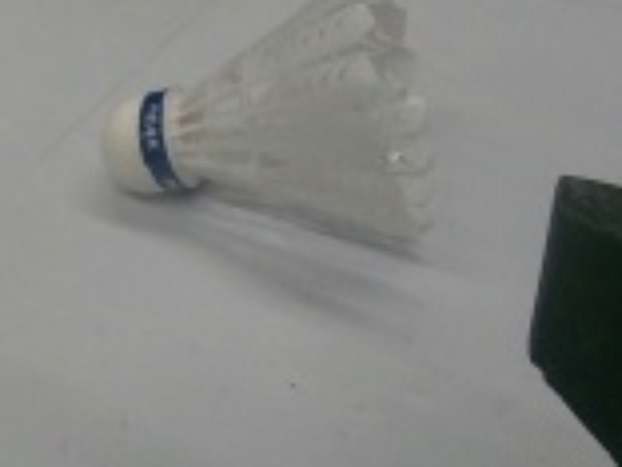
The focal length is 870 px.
Of pixel 261,417 and pixel 245,217, which has the smaller depth?
(1) pixel 261,417
(2) pixel 245,217
(1)
Work out how far pixel 17,385 is from the camera's viewpoint.
(1) 3.0 in
(2) 7.1 in
(3) 4.6 in
(4) 10.8 in
(2)
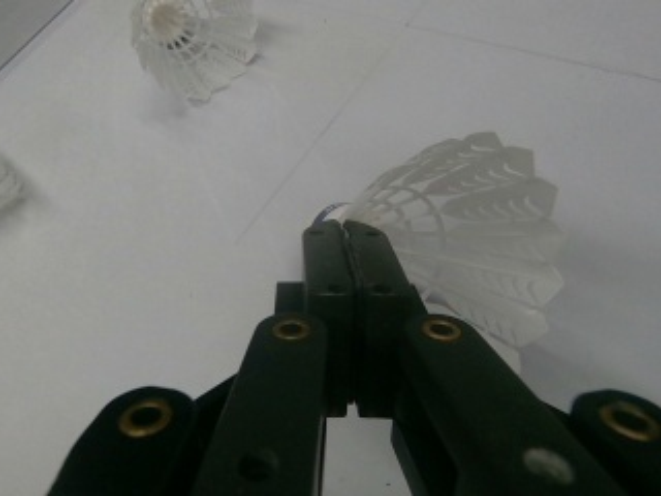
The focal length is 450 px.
Of pixel 399,38 and pixel 219,25, which has the smaller depth?
(1) pixel 219,25
(2) pixel 399,38
(2)
Work out how far pixel 178,160 is from the camera's viewpoint.
(1) 8.5 in
(2) 15.6 in
(3) 28.5 in
(1)
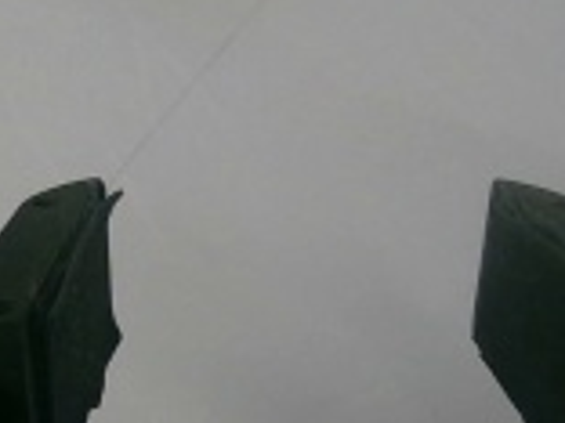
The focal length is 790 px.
Of pixel 400,211 and pixel 262,37, which has the smaller depth?
(1) pixel 400,211
(2) pixel 262,37
(1)
Work out how far pixel 70,359 is from the camera's viewpoint.
(1) 1.9 in
(2) 3.2 in
(2)
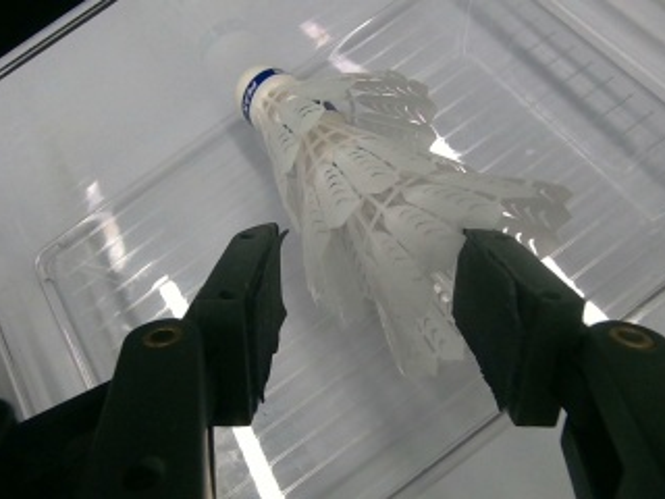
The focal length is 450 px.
Of pixel 547,354 and pixel 235,148, which has the smaller depth?
(1) pixel 547,354
(2) pixel 235,148
(1)
Work out how far pixel 202,190 is from the camera's viewpoint.
(1) 13.7 in
(2) 4.5 in
(3) 7.8 in
(3)
